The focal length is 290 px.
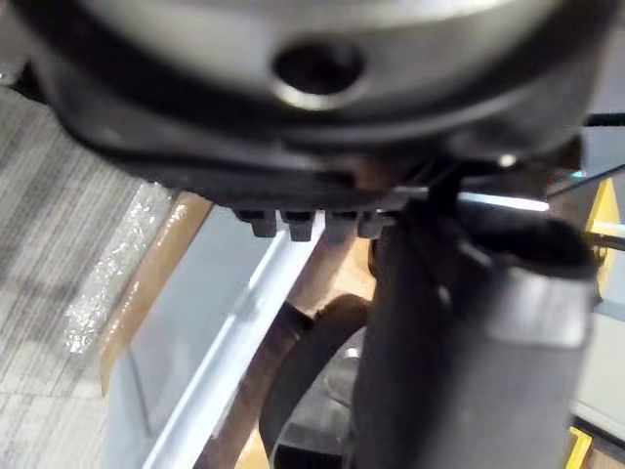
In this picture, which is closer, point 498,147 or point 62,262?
point 498,147

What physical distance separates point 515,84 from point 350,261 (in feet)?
0.682

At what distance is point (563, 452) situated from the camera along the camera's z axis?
0.166 ft

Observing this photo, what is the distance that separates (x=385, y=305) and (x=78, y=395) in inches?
36.16

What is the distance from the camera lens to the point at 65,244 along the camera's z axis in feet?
1.894

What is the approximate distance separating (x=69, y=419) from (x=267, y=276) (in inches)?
32.08

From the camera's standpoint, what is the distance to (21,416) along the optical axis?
61.7 cm

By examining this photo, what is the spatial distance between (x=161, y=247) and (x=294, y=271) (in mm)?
455

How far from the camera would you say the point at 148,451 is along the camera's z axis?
0.236m

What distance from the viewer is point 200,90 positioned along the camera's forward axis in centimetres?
4.2

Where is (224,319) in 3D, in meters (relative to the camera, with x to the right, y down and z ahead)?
(-0.083, 0.056, 0.238)

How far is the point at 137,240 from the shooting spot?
0.650 meters

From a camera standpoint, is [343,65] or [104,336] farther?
[104,336]

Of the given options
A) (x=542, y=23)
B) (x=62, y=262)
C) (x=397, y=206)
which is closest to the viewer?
(x=542, y=23)

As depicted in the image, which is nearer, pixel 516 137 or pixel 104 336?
pixel 516 137

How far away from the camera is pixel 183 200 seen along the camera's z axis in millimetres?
598

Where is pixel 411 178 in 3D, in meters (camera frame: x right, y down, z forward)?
(0.017, -0.014, 0.057)

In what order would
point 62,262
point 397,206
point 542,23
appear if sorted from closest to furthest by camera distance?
point 542,23, point 397,206, point 62,262

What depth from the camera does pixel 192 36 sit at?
0.038m

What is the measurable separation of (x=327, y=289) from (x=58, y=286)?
2.141 ft

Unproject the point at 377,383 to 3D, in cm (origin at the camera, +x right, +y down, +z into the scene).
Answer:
(1.1, 2.8, 6.1)

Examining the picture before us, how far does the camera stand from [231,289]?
25.0cm

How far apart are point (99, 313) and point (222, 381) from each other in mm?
593
